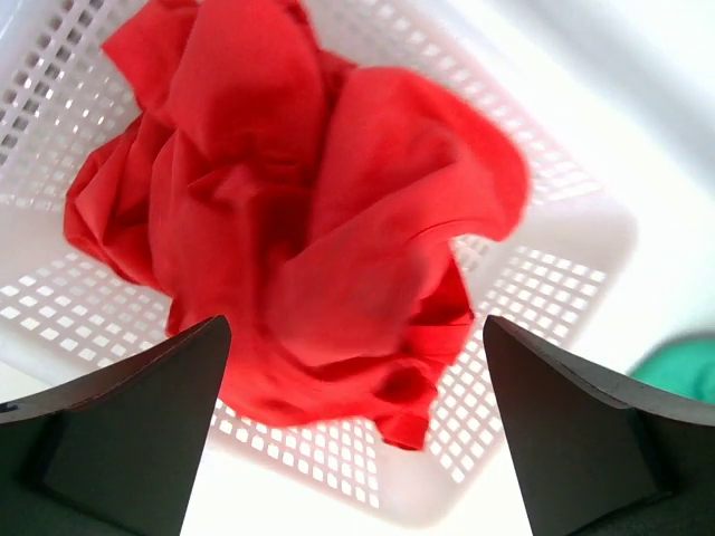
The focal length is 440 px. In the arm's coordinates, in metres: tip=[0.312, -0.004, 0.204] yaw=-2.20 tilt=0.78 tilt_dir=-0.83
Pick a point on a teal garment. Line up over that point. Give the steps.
Teal garment: at (682, 369)
Spot straight below the gripper: (332, 295)
Error right in the image ≈ 0.333 m
Error up in the image ≈ -0.099 m
Image right, in the arm's axes = (cos(yaw), sin(yaw)) = (cos(-2.20), sin(-2.20)) = (-0.589, -0.808)
Image up, in the arm's axes = (-sin(yaw), cos(yaw)) = (0.808, -0.589)
Move = error right × image right + error up × image up = 0.333 × (-0.589, -0.808) + (-0.099) × (0.808, -0.589) = (-0.276, -0.211) m
Goal = tip + move = (0.312, -0.004) + (-0.276, -0.211) = (0.036, -0.215) m
Distance to move = √((-0.276)² + (-0.211)²) = 0.347 m
Lined up to begin with (within 0.02 m)? 0.347 ≥ 0.02, so no
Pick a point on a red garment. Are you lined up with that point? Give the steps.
Red garment: at (288, 189)
Spot straight below the gripper: (332, 295)
Error right in the image ≈ -0.018 m
Error up in the image ≈ 0.051 m
Image right, in the arm's axes = (cos(yaw), sin(yaw)) = (cos(-2.20), sin(-2.20)) = (-0.589, -0.808)
Image up, in the arm's axes = (-sin(yaw), cos(yaw)) = (0.808, -0.589)
Move = error right × image right + error up × image up = -0.018 × (-0.589, -0.808) + 0.051 × (0.808, -0.589) = (0.052, -0.015) m
Goal = tip + move = (0.312, -0.004) + (0.052, -0.015) = (0.364, -0.019) m
Distance to move = √(0.052² + (-0.015)²) = 0.054 m
Lined up (within 0.02 m)? 0.054 ≥ 0.02, so no
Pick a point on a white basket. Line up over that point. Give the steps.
White basket: at (73, 318)
Spot straight below the gripper: (332, 295)
Error right in the image ≈ -0.143 m
Error up in the image ≈ -0.020 m
Image right, in the arm's axes = (cos(yaw), sin(yaw)) = (cos(-2.20), sin(-2.20)) = (-0.589, -0.808)
Image up, in the arm's axes = (-sin(yaw), cos(yaw)) = (0.808, -0.589)
Move = error right × image right + error up × image up = -0.143 × (-0.589, -0.808) + (-0.020) × (0.808, -0.589) = (0.068, 0.127) m
Goal = tip + move = (0.312, -0.004) + (0.068, 0.127) = (0.380, 0.123) m
Distance to move = √(0.068² + 0.127²) = 0.144 m
Lined up to begin with (within 0.02 m)? 0.144 ≥ 0.02, so no
